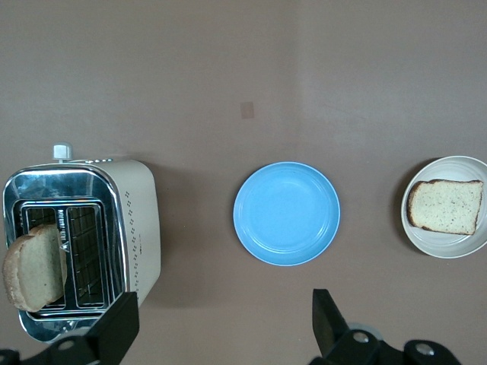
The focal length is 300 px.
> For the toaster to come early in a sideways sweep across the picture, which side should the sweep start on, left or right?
left
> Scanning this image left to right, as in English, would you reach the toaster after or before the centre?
before
